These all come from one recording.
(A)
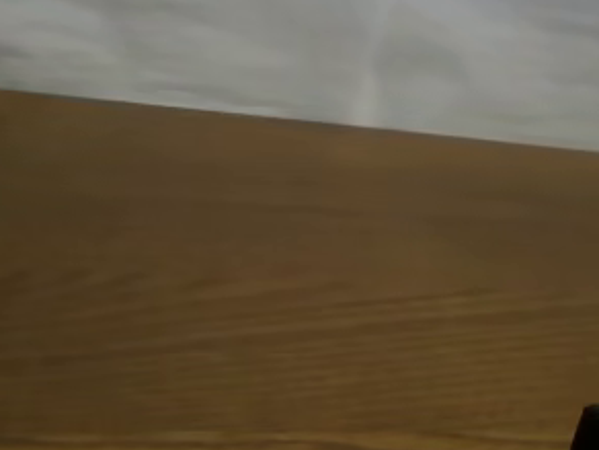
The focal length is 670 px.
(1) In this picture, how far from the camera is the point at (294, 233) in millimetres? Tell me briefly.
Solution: Somewhere near 481 millimeters.
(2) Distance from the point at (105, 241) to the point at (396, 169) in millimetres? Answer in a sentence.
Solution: My estimate is 294 millimeters.
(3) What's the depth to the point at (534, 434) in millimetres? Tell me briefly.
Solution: 368 millimeters, roughly.
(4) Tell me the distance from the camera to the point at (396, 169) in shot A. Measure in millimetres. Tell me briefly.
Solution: 614 millimeters from the camera.
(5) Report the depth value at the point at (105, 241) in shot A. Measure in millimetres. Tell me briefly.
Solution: Around 420 millimeters.
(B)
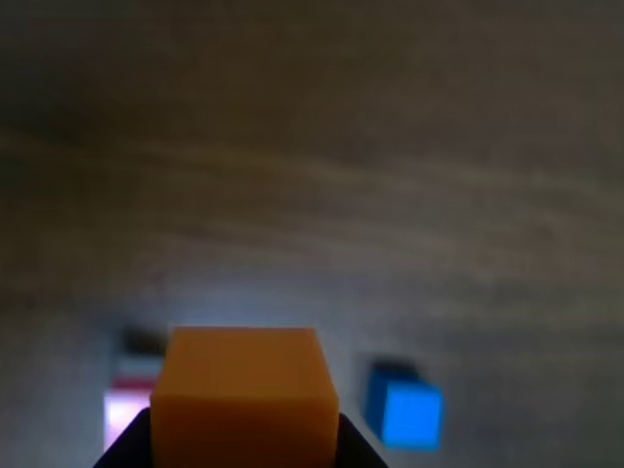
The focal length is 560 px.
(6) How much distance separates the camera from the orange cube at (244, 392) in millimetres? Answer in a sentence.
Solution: The depth is 79 millimeters.
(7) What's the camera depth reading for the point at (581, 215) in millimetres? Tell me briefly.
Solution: Close to 307 millimeters.
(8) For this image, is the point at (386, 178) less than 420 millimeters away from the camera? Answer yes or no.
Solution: yes
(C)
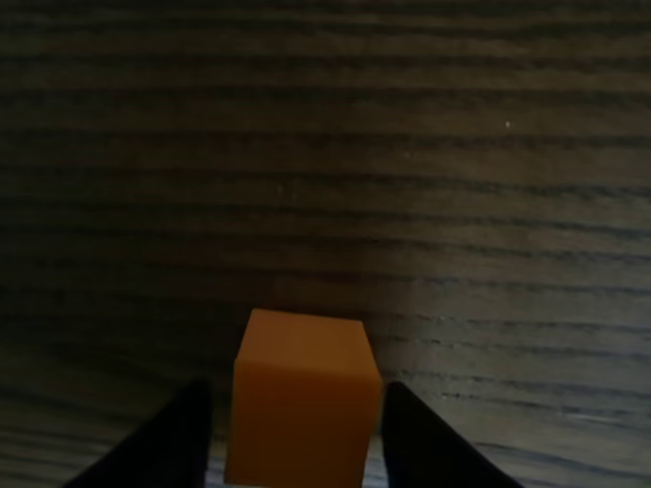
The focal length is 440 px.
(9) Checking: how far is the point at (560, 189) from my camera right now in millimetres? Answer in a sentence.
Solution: It's 105 millimeters away.
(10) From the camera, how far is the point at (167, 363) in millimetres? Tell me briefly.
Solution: 106 millimeters or so.
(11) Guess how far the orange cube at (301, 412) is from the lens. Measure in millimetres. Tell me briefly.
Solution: 80 millimeters or so.
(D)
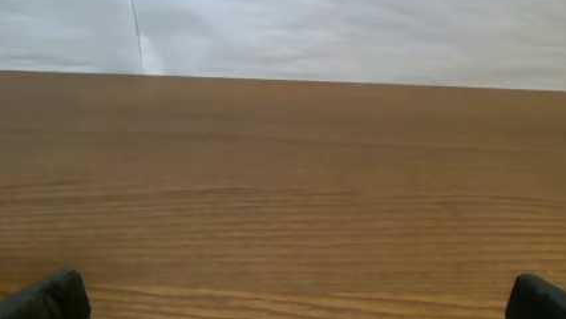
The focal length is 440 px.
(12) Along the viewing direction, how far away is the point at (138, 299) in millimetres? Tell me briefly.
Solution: Roughly 302 millimeters from the viewpoint.
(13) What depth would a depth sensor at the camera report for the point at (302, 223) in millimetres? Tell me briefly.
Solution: Looks like 371 millimeters.
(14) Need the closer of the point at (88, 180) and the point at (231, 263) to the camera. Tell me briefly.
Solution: Going with the point at (231, 263).
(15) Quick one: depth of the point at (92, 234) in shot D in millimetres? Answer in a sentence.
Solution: The depth is 356 millimeters.
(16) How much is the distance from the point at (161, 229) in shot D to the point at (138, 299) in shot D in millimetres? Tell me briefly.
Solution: Around 72 millimeters, point to point.
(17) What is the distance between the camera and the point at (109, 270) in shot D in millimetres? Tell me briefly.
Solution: About 324 millimeters from the camera.
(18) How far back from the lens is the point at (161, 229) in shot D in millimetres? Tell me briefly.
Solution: 363 millimeters from the camera.
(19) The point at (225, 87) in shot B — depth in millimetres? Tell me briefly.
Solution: Roughly 261 millimeters from the viewpoint.
